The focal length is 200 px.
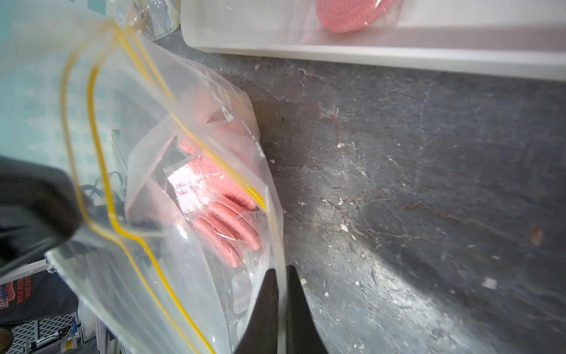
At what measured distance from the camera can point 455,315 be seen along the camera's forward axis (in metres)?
0.092

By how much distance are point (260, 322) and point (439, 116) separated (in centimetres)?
11.1

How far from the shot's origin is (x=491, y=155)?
0.082 meters

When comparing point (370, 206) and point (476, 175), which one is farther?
point (370, 206)

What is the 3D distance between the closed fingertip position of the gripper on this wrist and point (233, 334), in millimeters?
129

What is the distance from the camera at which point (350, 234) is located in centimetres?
12.2

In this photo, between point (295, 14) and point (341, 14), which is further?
point (295, 14)

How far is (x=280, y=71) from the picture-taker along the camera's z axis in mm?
153

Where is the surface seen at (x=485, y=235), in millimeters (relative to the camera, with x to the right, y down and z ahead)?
(88, 26, 84)

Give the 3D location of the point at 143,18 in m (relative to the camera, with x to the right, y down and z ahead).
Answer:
(-0.195, -0.207, 0.287)

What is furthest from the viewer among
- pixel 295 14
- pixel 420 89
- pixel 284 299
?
pixel 295 14

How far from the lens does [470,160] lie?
8.6 centimetres

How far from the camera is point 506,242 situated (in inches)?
3.17

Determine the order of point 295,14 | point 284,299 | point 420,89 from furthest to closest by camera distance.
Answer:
point 295,14 → point 420,89 → point 284,299

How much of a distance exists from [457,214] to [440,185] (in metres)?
0.013

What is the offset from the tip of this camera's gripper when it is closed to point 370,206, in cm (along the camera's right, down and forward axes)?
(5.2, -3.2, 1.9)

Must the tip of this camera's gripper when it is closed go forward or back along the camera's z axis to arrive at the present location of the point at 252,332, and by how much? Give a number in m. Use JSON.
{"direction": "back", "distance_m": 0.034}

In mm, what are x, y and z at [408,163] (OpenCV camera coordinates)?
(67, -4, 101)

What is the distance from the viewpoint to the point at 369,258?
4.56 inches

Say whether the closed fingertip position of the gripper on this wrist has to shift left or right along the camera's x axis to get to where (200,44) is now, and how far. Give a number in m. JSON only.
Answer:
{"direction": "left", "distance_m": 0.072}

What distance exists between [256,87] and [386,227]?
0.138 m

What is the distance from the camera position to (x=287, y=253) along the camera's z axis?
15.7 cm

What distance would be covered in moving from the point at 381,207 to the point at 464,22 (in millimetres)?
84

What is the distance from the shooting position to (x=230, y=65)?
0.191 metres

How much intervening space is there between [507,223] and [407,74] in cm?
7.4

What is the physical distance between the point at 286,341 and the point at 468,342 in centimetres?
9.0
